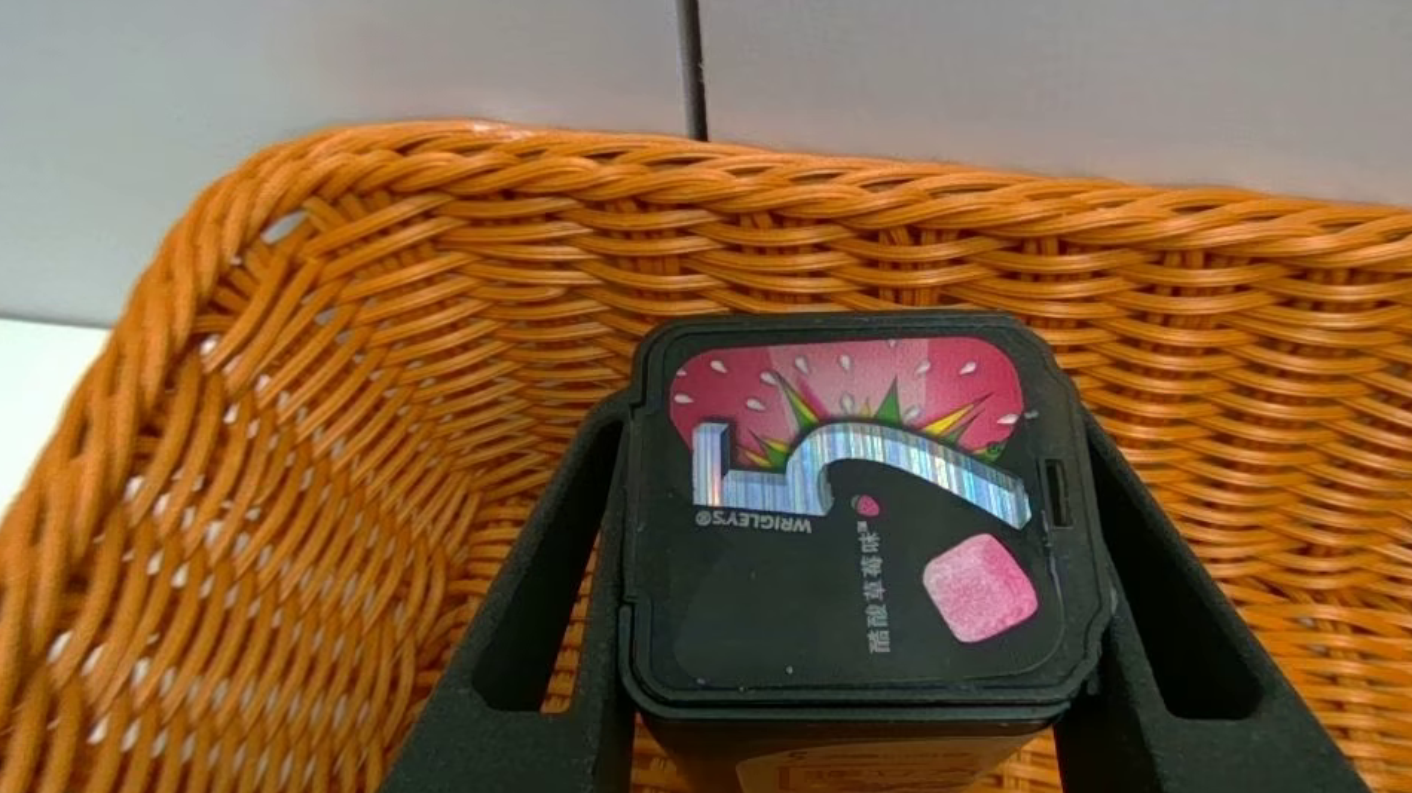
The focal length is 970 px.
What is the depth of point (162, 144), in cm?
19.7
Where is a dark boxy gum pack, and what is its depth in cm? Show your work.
Position in the image: (871, 578)
Opposite edges: (625, 567), (1103, 554)
Span in the image = √((1103 - 625)² + (567 - 554)²) = 478 px
Real span ≈ 4.9 cm
Distance = focal length · real span / span in the image = 970 · 4.9 / 478 = 9.9 cm
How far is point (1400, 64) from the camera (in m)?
0.145
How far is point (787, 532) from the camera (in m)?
0.100
